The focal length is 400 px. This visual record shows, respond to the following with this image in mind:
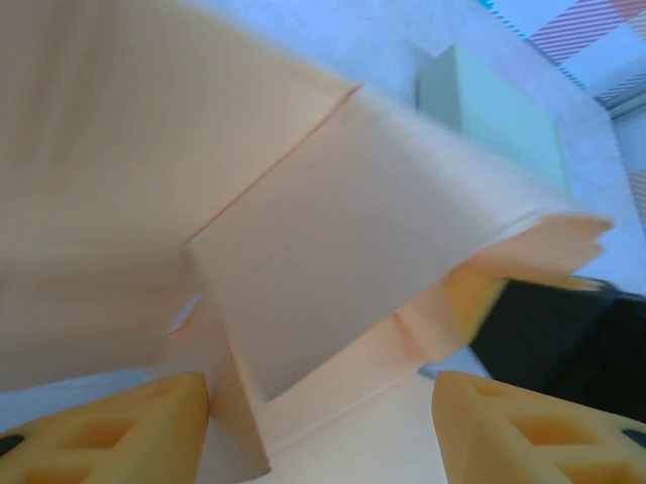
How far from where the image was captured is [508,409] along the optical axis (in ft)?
0.232

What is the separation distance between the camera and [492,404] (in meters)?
0.072

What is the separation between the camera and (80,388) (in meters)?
0.146

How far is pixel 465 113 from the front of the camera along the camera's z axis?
0.285m

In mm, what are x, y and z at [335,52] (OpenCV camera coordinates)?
(13, -139, 289)

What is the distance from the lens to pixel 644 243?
556 mm

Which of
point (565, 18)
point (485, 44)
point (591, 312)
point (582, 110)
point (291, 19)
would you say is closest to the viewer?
point (591, 312)

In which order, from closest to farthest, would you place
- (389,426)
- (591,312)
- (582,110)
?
(591,312) < (389,426) < (582,110)

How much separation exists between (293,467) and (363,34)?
306mm

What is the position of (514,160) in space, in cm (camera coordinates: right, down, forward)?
(15.3, -6.4, 30.6)

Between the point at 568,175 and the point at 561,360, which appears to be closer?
the point at 561,360

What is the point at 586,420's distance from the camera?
2.60 inches

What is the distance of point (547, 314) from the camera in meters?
0.155

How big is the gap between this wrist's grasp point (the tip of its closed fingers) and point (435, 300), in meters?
0.116

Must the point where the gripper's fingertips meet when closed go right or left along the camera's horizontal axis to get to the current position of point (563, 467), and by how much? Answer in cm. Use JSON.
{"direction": "right", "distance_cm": 3.5}

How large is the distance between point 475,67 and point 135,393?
0.335 m

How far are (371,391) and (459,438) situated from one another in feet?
0.420

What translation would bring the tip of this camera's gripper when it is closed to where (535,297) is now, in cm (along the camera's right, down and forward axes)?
(8.7, -1.3, 6.6)

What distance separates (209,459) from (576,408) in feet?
0.261

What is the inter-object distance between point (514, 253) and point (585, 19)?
0.573m

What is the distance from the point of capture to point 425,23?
1.244 feet

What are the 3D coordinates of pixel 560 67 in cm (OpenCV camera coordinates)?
(37.9, -27.5, 61.1)

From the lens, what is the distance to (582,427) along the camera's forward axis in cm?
6.5

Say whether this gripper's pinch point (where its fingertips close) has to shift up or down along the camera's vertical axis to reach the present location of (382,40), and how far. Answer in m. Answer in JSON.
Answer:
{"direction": "up", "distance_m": 0.204}

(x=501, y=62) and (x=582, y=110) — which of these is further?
(x=582, y=110)

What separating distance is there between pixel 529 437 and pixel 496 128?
0.280 meters

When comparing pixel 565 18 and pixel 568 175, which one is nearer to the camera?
pixel 568 175
